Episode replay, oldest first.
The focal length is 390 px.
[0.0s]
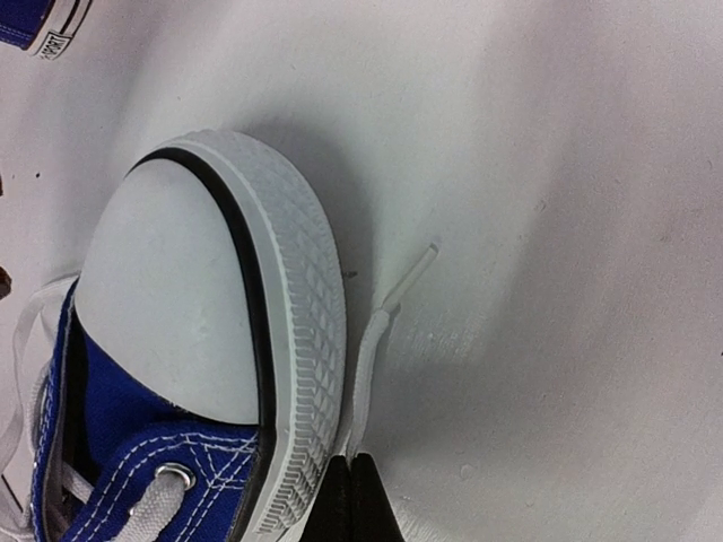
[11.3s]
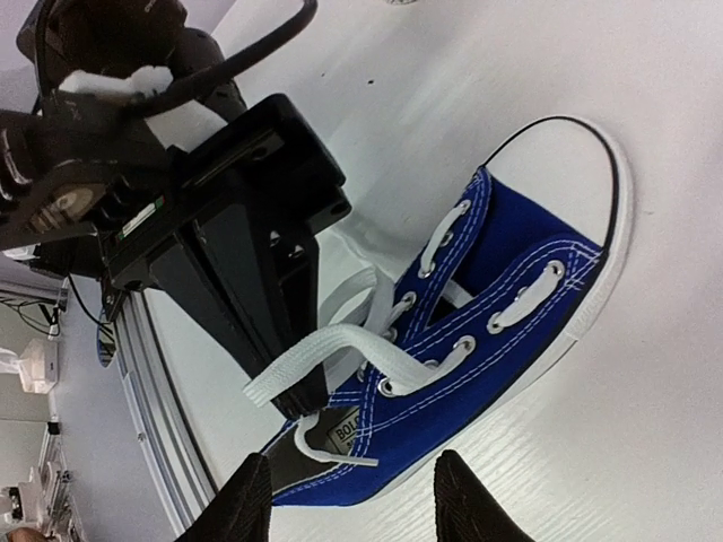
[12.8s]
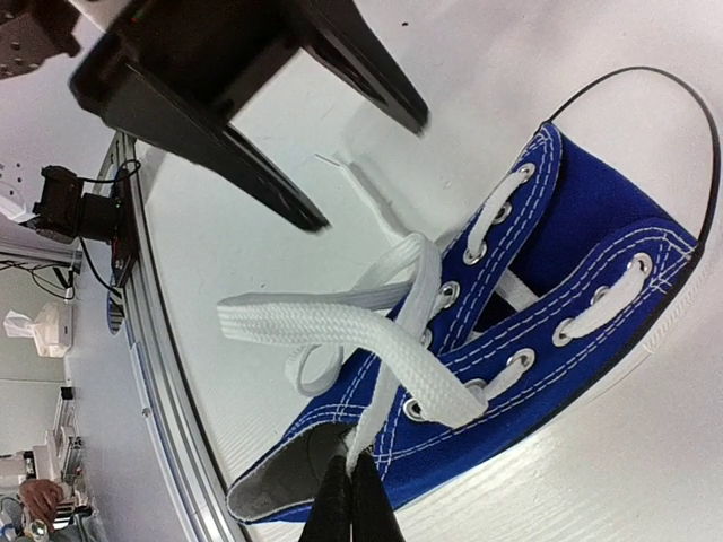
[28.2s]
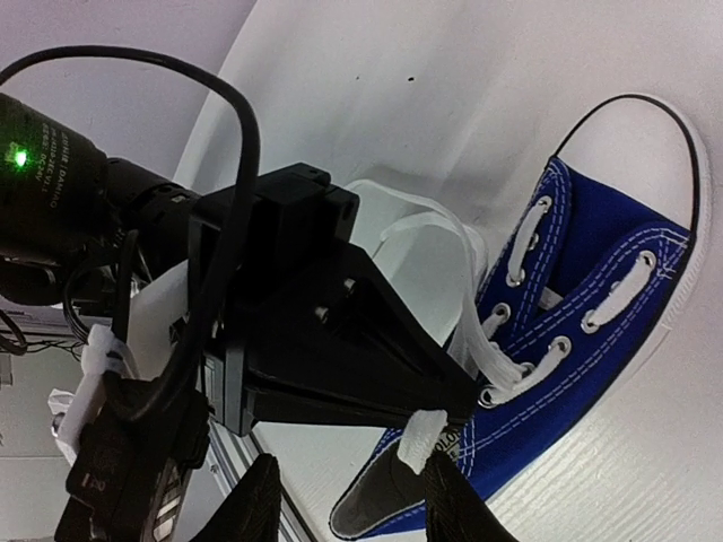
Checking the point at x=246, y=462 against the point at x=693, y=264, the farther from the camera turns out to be the point at x=246, y=462.
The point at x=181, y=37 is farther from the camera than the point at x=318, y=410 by 35 centimeters.
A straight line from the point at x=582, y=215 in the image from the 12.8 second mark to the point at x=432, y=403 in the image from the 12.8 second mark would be 8 centimeters long.
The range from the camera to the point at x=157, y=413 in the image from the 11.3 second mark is 36 centimeters.
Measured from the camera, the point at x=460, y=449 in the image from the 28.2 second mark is 14 centimeters away.
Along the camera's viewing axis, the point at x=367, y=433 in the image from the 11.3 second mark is 16 centimeters out.
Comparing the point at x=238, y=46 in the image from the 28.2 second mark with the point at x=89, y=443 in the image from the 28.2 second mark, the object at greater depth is the point at x=238, y=46 in the image from the 28.2 second mark.
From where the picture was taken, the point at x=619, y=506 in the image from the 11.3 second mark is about 13 centimeters away.
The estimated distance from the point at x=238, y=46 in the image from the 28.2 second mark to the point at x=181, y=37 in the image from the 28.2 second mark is 9 centimeters.
